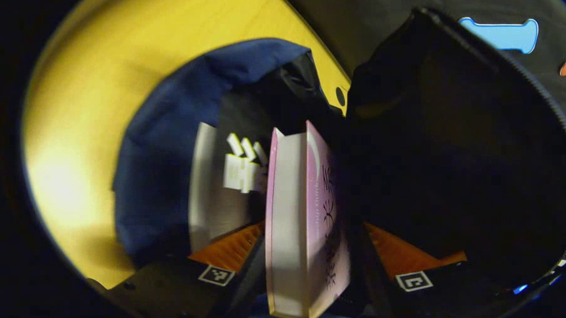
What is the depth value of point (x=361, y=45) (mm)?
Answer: The depth is 394mm.
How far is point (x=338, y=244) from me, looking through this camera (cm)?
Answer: It's 12.1cm away.
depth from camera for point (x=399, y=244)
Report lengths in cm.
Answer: Looks like 9.1cm.
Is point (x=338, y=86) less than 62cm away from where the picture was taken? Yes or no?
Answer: yes
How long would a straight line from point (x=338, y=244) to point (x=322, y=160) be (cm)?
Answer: About 6.6cm apart.
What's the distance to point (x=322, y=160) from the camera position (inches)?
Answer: Depth: 4.9in.
